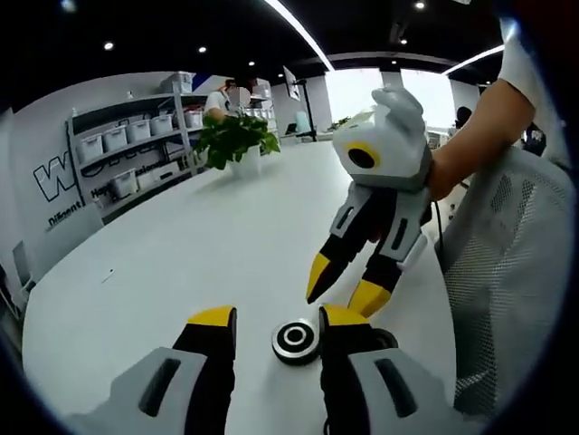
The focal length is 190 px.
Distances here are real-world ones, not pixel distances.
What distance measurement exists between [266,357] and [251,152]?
29.00 inches

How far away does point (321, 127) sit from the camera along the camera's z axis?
202.14 inches

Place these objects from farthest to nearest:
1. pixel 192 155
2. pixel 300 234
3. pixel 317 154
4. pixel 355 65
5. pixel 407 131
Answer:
1. pixel 355 65
2. pixel 192 155
3. pixel 317 154
4. pixel 300 234
5. pixel 407 131

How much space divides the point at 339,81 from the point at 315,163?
5.38 metres

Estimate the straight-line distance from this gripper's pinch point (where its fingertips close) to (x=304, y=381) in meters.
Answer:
0.07

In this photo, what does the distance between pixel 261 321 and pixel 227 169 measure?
1088mm

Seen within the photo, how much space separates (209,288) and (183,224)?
285 mm

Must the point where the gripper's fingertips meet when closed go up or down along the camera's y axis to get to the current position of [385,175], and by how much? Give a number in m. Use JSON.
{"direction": "up", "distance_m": 0.095}

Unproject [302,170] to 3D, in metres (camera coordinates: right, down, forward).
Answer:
(0.066, -0.202, 0.740)

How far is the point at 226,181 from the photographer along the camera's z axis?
795 mm

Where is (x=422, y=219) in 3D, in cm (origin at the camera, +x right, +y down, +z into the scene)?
(11.6, -0.2, 13.3)

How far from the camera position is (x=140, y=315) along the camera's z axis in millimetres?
187

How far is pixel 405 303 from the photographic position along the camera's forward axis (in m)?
0.16

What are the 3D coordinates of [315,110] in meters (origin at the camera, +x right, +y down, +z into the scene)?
(0.877, -3.330, 4.985)

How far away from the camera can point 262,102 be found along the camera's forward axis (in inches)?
156.71

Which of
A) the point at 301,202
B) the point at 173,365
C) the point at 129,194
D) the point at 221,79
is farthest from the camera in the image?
the point at 221,79

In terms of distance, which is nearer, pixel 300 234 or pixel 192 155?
pixel 300 234

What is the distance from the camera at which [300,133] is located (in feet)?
6.28

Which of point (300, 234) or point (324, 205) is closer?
point (300, 234)

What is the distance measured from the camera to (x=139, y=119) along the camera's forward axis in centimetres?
179.0

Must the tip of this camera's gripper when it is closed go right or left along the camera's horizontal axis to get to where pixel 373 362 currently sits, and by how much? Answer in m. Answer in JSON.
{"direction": "right", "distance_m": 0.028}

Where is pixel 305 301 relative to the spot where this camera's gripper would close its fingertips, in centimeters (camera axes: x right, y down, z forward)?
(1.8, 2.9, 8.2)

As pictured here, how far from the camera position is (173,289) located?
23.6cm

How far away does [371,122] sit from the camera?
11.2 cm

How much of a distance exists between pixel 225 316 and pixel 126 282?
322 mm

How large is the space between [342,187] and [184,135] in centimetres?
228.3

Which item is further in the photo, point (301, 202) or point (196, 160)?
point (196, 160)
